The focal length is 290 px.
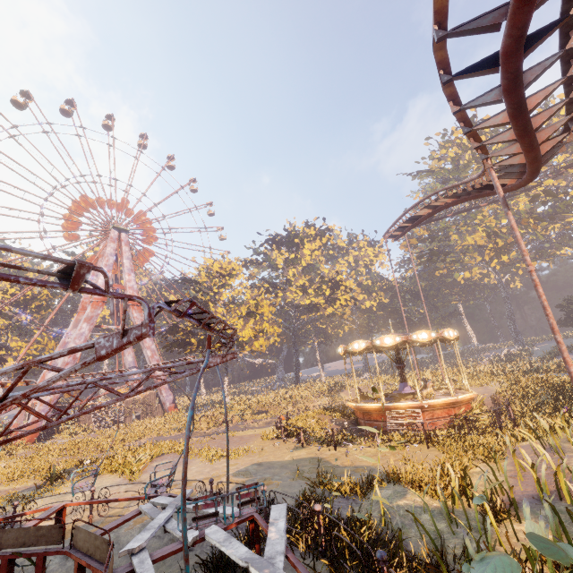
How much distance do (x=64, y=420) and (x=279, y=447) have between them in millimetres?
13470

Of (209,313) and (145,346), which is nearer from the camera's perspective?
(209,313)

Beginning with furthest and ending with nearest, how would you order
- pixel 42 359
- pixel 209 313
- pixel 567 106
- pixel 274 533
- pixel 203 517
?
pixel 567 106 > pixel 274 533 > pixel 203 517 > pixel 209 313 > pixel 42 359

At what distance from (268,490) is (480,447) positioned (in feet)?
26.4

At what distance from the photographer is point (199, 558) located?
19.3 ft

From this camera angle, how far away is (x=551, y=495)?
7.11 metres

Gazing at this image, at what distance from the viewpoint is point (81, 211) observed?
41.8 m

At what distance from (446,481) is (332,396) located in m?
28.9

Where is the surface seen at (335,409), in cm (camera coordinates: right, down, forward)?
(390, 983, 2288)

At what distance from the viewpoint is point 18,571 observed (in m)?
6.55

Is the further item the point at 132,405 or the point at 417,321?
the point at 417,321

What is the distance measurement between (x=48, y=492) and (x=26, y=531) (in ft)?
27.4

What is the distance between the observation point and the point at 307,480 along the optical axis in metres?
10.1

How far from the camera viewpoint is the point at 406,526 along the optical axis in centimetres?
689

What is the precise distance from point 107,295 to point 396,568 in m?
6.70

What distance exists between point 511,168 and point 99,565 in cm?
1468

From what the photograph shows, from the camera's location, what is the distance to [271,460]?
1300 cm

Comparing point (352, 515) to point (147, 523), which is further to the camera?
point (147, 523)

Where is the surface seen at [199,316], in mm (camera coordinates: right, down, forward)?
(-9450, 3247, 31016)

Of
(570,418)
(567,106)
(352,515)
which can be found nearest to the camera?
(352,515)

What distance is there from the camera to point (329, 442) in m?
14.0

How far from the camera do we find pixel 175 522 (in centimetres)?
595

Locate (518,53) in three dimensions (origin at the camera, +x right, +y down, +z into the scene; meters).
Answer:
(4.21, -4.23, 5.20)
